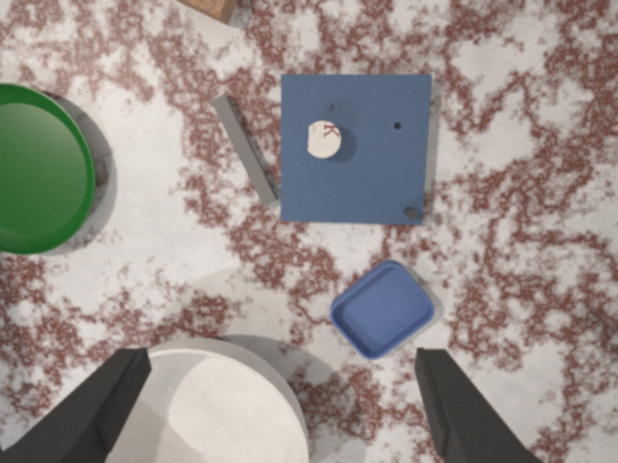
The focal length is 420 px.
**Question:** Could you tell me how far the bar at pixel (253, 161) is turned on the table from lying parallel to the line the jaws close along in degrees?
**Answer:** 65

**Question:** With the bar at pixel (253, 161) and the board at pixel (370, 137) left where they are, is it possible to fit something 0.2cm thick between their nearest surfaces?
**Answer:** yep

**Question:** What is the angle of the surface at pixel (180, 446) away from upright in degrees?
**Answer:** 57

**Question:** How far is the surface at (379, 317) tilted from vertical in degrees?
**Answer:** 90

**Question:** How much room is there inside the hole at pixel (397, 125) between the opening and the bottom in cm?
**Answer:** 0.9

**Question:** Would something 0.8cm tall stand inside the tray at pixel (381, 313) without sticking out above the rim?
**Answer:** yep

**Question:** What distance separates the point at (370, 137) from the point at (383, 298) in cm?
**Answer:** 15.1

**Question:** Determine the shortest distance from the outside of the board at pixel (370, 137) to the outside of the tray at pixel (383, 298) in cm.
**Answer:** 3.6

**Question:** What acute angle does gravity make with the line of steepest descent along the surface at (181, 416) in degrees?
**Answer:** 90

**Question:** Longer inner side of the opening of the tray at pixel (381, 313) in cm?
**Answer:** 7.9

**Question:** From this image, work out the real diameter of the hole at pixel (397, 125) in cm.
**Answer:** 0.6

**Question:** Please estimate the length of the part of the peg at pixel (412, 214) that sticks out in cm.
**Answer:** 2.1

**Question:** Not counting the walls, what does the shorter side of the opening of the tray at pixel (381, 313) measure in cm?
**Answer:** 6.3

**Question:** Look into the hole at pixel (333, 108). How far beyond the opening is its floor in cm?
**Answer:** 0.3

